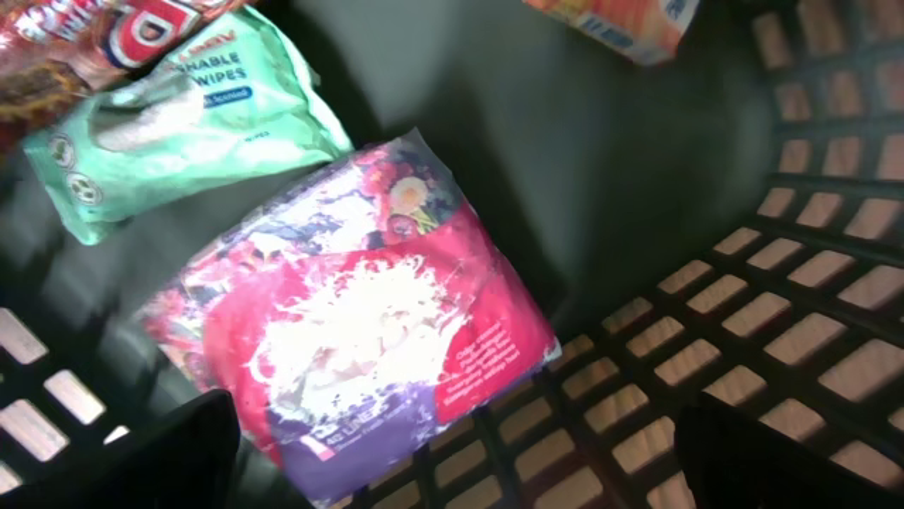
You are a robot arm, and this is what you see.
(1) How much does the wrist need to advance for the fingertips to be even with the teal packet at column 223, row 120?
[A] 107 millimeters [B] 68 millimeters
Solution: A
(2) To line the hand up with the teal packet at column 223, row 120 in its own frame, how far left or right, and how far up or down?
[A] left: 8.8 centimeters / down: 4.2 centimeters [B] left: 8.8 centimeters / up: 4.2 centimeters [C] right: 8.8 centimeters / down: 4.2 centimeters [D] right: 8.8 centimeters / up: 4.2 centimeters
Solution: B
